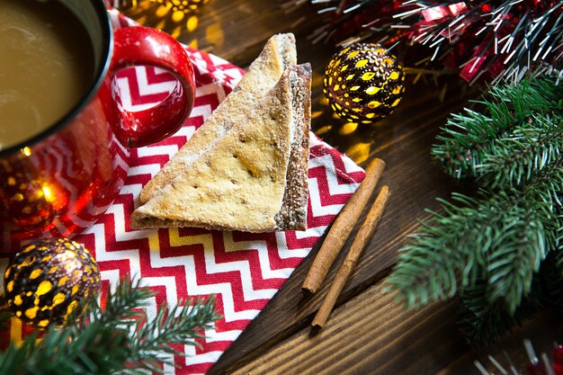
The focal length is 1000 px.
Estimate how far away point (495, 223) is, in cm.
46.7
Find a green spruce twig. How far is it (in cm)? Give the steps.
Location: (498, 127)
Endpoints: (437, 162), (562, 88)
Apparent span = √((562 − 437)² + (162 − 88)²) = 145 px
Physical span ≈ 7.3 cm
Distance from the camera = focal length × physical span ÷ apparent span = 1000 × 7.3 ÷ 145 = 50.3 cm
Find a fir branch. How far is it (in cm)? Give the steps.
Location: (478, 248)
Endpoints: (389, 284), (555, 216)
Apparent span = √((555 − 389)² + (284 − 216)²) = 179 px
Physical span ≈ 8.3 cm
Distance from the camera = focal length × physical span ÷ apparent span = 1000 × 8.3 ÷ 179 = 46.4 cm
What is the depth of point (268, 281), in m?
0.530
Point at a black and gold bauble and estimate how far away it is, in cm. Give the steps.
Location: (49, 281)
Endpoints: (8, 306), (91, 254)
Apparent span = √((91 − 8)² + (306 − 254)²) = 98 px
Physical span ≈ 4.7 cm
Distance from the camera = focal length × physical span ÷ apparent span = 1000 × 4.7 ÷ 98 = 48.0 cm
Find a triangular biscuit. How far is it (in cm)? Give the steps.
Location: (245, 170)
Endpoints: (132, 226), (308, 112)
Apparent span = √((308 − 132)² + (226 − 112)²) = 210 px
Physical span ≈ 10.9 cm
Distance from the camera = focal length × physical span ÷ apparent span = 1000 × 10.9 ÷ 210 = 51.9 cm
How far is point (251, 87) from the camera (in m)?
0.547
